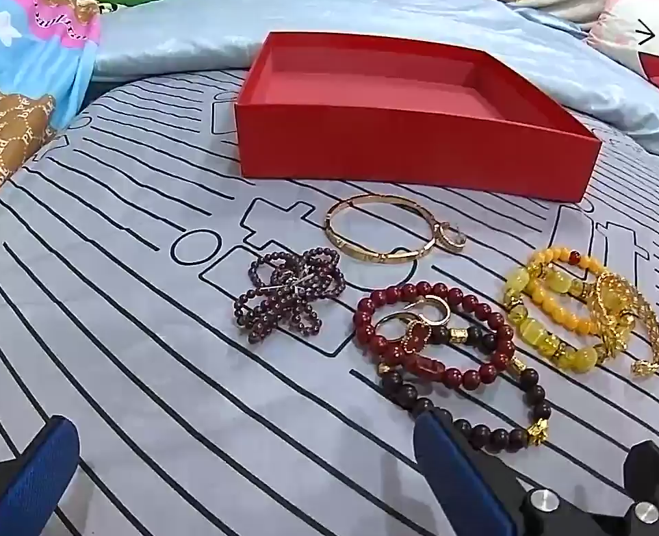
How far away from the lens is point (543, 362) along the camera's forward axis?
16.7 centimetres

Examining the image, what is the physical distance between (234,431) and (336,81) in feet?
1.221

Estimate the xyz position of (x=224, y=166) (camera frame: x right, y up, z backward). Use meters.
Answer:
(-0.068, 0.069, -0.268)

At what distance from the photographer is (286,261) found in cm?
19.8

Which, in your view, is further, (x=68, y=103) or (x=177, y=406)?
(x=68, y=103)

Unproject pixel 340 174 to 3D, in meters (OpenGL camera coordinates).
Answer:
(0.008, 0.057, -0.254)

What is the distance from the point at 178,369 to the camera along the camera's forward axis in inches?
5.92

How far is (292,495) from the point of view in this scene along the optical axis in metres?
0.120

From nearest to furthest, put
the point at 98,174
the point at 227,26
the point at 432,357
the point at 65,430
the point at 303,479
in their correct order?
the point at 65,430
the point at 303,479
the point at 432,357
the point at 98,174
the point at 227,26

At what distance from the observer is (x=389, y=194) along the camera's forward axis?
249 mm

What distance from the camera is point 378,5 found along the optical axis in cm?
71.6

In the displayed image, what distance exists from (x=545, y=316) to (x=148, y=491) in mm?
187

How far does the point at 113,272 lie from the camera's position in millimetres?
186

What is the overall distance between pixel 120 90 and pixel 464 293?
1.313ft

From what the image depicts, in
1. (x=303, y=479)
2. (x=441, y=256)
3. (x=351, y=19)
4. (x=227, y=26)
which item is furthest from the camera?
(x=351, y=19)

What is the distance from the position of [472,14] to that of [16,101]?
90.2 cm

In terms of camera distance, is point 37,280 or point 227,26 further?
point 227,26

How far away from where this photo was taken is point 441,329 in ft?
0.558

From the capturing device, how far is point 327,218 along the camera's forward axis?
0.223m

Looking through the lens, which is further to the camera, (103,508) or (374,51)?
(374,51)

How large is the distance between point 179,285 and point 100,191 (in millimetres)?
110

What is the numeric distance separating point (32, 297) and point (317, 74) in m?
0.359

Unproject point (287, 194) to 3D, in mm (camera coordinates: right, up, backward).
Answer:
(-24, 43, -243)
